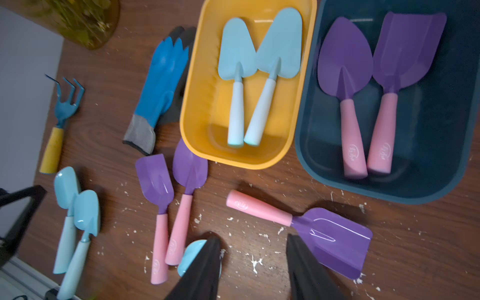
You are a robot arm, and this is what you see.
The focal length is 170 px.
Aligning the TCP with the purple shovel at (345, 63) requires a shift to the right.
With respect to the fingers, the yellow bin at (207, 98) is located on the left.
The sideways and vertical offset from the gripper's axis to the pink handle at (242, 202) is 0.006 m left and 0.093 m down.
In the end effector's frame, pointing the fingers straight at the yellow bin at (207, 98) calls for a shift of 0.068 m left and 0.033 m up.
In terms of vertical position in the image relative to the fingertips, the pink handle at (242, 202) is further up.
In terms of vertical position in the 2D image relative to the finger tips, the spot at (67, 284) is further down.
